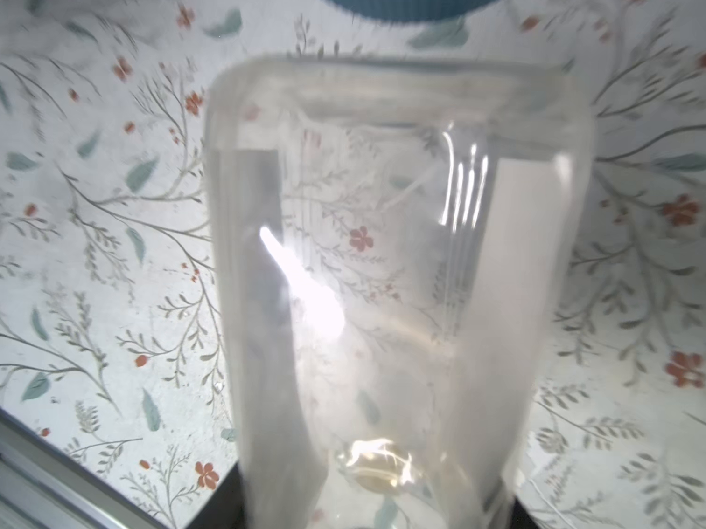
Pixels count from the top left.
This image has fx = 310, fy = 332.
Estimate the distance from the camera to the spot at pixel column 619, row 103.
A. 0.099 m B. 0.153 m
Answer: B.
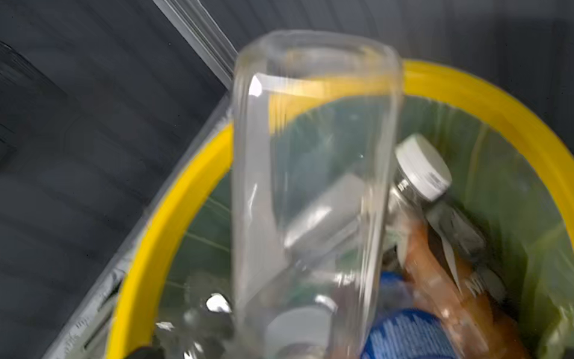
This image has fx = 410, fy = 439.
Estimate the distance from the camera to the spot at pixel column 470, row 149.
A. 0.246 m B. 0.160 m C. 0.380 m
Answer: A.
